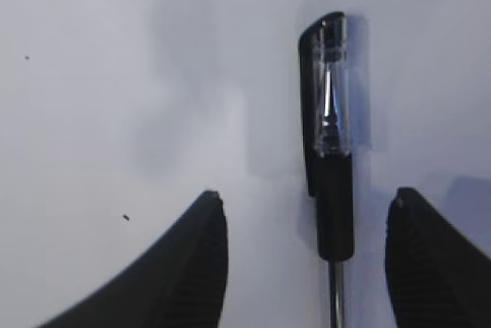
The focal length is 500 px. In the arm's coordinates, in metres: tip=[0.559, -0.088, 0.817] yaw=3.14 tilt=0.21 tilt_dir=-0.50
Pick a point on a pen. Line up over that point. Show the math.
Pen: at (329, 139)
Spot straight below the gripper: (311, 178)
Gap right in the picture ≈ 0.004 m
Gap up in the picture ≈ 0.011 m
Picture right, in the arm's axes = (cos(yaw), sin(yaw)) = (cos(3.14), sin(3.14)) = (-1.000, 0.002)
Picture up, in the arm's axes = (-sin(yaw), cos(yaw)) = (-0.002, -1.000)
Move = gap right · picture right + gap up · picture up = 0.004 · (-1.000, 0.002) + 0.011 · (-0.002, -1.000) = (-0.004, -0.011) m
New position = tip + move = (0.559, -0.088) + (-0.004, -0.011) = (0.555, -0.099) m
Distance to move = √((-0.004)² + (-0.011)²) = 0.012 m
Lined up already (within 0.02 m)? 0.012 < 0.02, so yes
